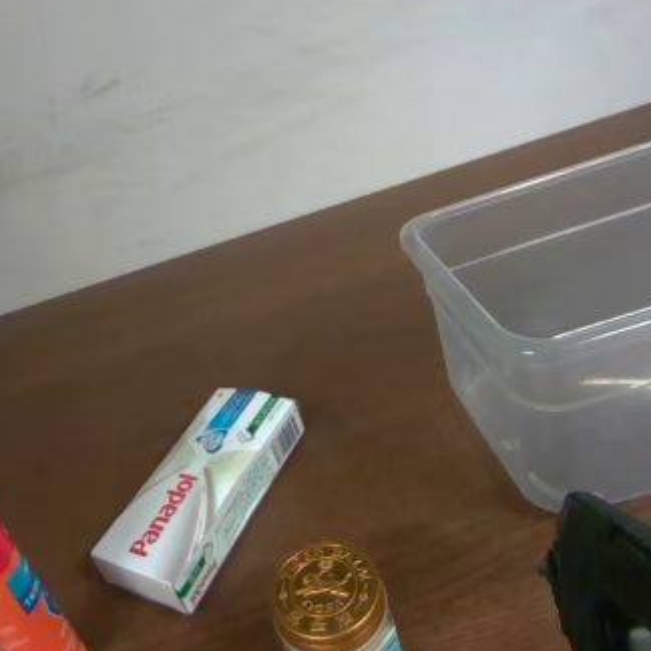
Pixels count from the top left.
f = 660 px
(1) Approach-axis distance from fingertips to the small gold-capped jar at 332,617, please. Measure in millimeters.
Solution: About 70 millimeters.
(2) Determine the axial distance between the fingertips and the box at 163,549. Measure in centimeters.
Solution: About 13.9 centimeters.
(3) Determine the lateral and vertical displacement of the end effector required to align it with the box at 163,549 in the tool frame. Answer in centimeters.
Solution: Left: 3.5 centimeters, down: 15.3 centimeters.
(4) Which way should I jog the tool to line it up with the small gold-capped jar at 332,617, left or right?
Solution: Right.
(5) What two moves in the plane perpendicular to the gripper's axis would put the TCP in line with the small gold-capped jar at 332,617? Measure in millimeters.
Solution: Right: 29 millimeters, down: 110 millimeters.
